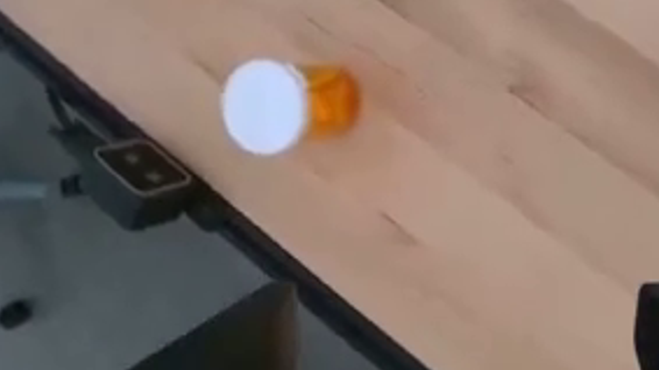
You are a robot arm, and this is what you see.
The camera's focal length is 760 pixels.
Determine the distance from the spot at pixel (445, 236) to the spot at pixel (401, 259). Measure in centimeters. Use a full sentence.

The spot at pixel (445, 236) and the spot at pixel (401, 259) sit about 2.9 cm from each other.

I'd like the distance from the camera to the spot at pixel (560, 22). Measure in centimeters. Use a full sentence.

The estimated depth of the spot at pixel (560, 22) from the camera is 35.0 cm.

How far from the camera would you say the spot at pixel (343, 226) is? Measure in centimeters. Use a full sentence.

The estimated depth of the spot at pixel (343, 226) from the camera is 42.4 cm.

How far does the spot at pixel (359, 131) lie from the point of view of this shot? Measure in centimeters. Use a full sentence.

The camera sees the spot at pixel (359, 131) at a depth of 41.0 cm.

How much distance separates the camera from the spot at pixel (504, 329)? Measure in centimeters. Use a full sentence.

The spot at pixel (504, 329) has a depth from the camera of 38.7 cm.

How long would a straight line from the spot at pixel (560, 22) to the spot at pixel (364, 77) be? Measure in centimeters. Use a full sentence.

The direct distance between the spot at pixel (560, 22) and the spot at pixel (364, 77) works out to 10.7 cm.

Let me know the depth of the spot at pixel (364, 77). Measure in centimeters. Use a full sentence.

The camera's distance to the spot at pixel (364, 77) comes out to 40.4 cm.

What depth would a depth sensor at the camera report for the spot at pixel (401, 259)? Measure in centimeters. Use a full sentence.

The range from the camera to the spot at pixel (401, 259) is 40.9 cm.

